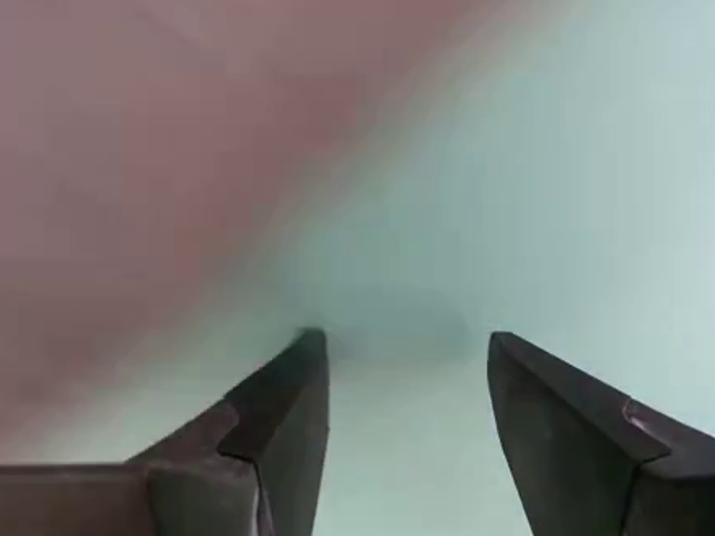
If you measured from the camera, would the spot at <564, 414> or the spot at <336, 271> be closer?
the spot at <564, 414>
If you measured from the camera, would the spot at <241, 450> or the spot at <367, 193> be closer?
the spot at <241, 450>
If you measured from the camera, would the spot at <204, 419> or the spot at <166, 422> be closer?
the spot at <204, 419>
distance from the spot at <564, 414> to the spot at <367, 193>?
5.4 cm
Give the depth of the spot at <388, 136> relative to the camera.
10.1 cm
